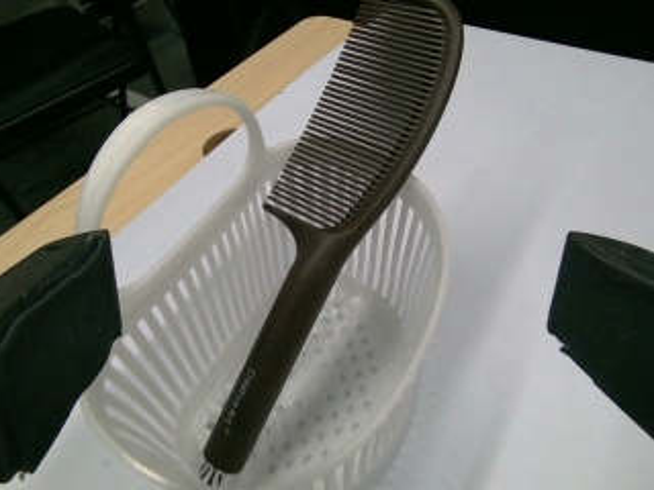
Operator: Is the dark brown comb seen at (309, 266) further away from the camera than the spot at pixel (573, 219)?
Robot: no
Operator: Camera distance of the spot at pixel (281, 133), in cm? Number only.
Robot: 35.0
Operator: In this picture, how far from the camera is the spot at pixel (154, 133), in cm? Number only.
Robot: 12.9
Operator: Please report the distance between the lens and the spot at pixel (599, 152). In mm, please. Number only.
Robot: 327
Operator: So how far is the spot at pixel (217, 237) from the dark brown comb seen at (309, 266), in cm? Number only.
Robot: 4.2
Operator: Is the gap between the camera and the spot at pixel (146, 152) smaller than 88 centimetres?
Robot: yes
